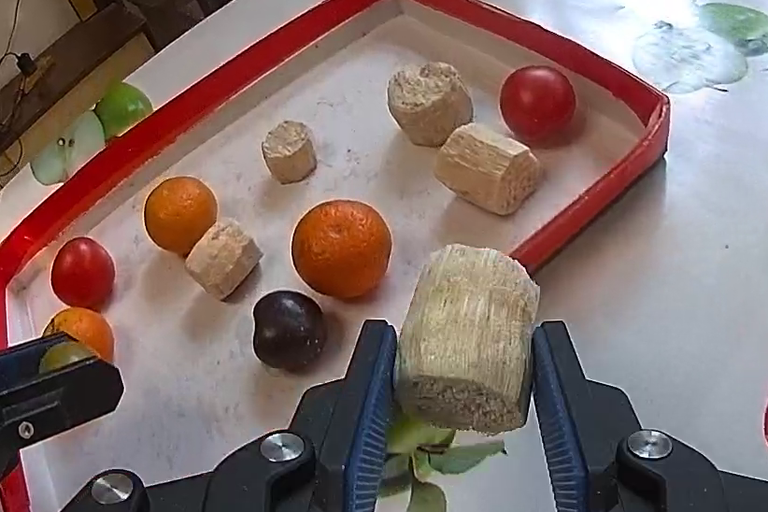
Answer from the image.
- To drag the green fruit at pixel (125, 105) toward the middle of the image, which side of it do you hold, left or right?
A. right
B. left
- A
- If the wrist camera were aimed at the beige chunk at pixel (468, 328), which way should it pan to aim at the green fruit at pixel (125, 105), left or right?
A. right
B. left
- B
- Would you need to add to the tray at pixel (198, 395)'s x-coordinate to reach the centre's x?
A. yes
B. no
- A
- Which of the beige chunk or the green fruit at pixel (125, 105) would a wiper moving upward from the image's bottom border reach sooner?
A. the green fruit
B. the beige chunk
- B
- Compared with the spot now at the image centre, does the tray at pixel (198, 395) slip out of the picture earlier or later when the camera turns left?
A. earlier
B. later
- B
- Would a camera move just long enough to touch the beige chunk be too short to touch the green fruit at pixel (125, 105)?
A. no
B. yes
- B
